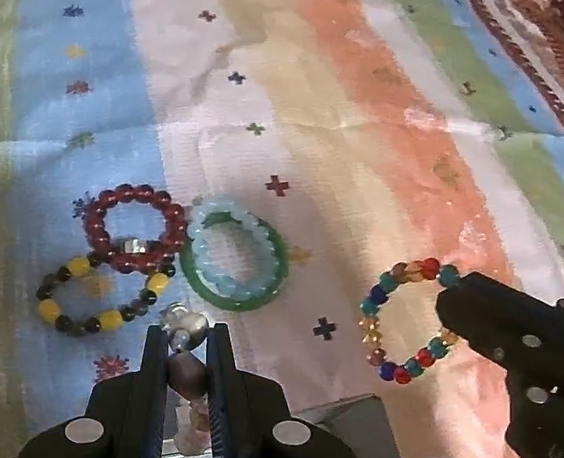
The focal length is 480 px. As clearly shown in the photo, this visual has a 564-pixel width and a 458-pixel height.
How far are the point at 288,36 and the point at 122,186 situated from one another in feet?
0.86

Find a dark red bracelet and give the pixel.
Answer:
[135, 230]

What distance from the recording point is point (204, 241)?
1.069 feet

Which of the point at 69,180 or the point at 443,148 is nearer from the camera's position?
the point at 69,180

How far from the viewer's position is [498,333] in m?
0.16

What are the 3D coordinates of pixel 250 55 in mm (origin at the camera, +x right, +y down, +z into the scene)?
(-26, -166, 438)

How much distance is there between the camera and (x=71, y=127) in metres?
0.34

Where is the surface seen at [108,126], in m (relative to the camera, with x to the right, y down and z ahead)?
(-0.133, -0.081, 0.347)

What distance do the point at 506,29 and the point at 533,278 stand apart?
1.810 ft

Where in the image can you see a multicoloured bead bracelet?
[408,319]

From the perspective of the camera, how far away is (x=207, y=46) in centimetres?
43.8

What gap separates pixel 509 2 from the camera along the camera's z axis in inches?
33.19

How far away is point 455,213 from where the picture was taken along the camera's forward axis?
0.43 meters

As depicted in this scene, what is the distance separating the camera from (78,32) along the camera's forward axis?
1.293ft

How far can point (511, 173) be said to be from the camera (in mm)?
504

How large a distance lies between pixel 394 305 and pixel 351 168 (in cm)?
12.3

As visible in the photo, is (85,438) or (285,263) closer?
(85,438)

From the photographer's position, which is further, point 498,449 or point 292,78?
point 292,78

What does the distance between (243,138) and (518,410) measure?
30.7cm

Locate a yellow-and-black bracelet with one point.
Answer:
(100, 296)
